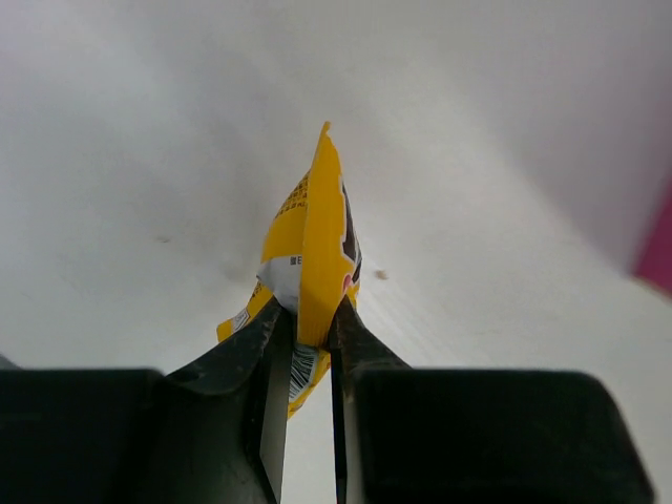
Compare the depth of the spot at pixel (490, 255) and the spot at pixel (276, 290). Which is farther? -> spot at pixel (490, 255)
Please tell me the depth of the spot at pixel (389, 270) as seen from the camera. Use cm. Leave out the unit. -> 23.0
Depth to the spot at pixel (407, 166), please. Use cm. Leave out the unit. -> 20.7
How far is the spot at pixel (300, 353) from me, looking through this camera (cm)? Leave out the unit. -> 12.3
which one closer to camera, the spot at pixel (395, 27) or the spot at pixel (484, 222)? -> spot at pixel (395, 27)
how far the spot at pixel (484, 222) from the spot at pixel (407, 166)
Use cm. Leave out the unit. -> 5.2
From the spot at pixel (276, 290), how far is the spot at pixel (490, 255) (cm)? Leave out the unit. -> 14.4
How far would I have to move to get from the spot at pixel (395, 27) to the spot at pixel (300, 353) in a straight line (cm)? Leave out the unit. -> 14.9
